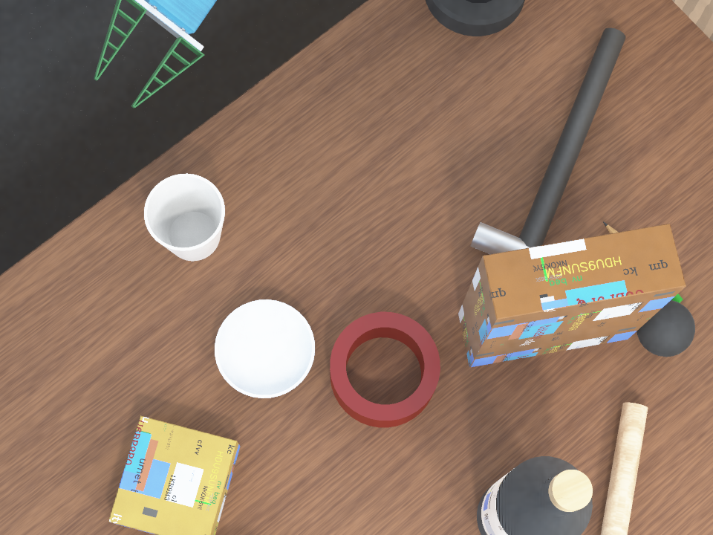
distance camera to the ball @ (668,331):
1201 mm.
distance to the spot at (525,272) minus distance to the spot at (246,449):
-175 mm.
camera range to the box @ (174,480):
1167 mm.
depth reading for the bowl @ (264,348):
1242 mm.
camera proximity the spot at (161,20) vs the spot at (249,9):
The spot at (161,20).
